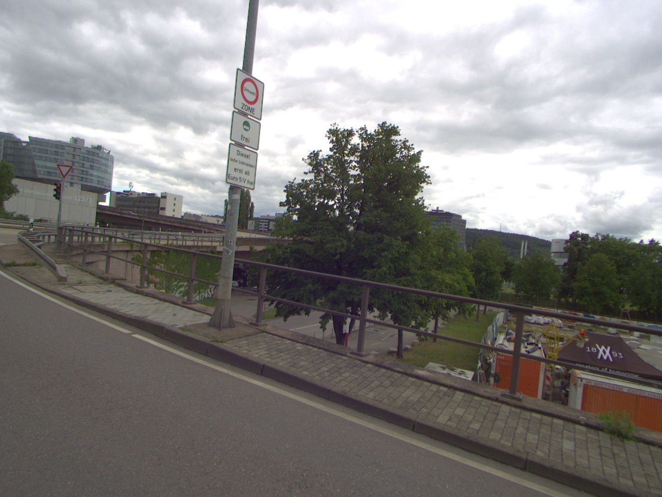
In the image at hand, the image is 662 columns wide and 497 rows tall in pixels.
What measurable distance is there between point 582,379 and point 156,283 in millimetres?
33580

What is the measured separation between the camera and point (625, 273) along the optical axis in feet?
250

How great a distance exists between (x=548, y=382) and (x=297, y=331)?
2098cm

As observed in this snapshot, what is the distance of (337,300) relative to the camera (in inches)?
717

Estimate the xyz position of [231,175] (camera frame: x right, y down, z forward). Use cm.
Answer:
(-149, -105, 613)

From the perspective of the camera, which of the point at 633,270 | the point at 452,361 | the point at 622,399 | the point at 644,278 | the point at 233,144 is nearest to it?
the point at 233,144

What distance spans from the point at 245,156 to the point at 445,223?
30961mm

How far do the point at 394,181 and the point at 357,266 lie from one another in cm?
495

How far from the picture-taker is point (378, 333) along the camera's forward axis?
39.8 m

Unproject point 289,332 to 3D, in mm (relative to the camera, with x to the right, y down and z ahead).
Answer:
(-3604, 7060, 35318)

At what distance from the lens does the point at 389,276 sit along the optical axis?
18.3m

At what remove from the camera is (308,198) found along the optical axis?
74.3 feet

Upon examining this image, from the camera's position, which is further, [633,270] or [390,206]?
[633,270]

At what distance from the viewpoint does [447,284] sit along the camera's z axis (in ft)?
82.3

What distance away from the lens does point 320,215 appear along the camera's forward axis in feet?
68.2

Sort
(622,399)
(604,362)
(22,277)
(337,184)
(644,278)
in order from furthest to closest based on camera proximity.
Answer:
(644,278)
(604,362)
(337,184)
(622,399)
(22,277)

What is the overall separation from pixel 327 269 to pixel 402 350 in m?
10.3

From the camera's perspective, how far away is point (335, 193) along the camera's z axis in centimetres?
1989

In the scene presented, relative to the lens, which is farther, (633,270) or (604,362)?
(633,270)

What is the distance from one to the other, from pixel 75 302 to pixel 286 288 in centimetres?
1284

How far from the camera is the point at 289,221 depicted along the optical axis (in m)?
20.3

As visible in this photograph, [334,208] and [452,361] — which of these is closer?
[334,208]

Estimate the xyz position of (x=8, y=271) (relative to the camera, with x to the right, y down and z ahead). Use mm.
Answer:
(-8452, 578, 10563)
